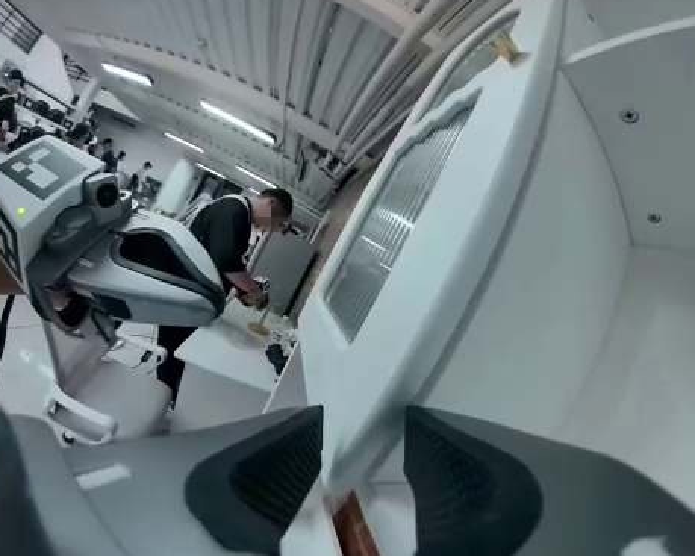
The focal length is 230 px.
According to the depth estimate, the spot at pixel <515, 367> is 11 centimeters from the camera.
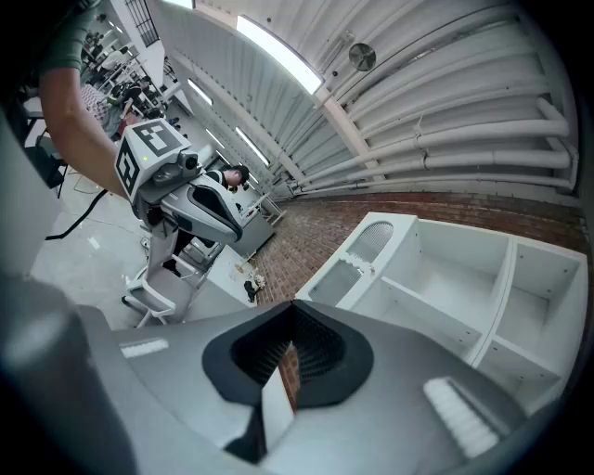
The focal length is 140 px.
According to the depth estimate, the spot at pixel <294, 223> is 247 centimeters from the camera.
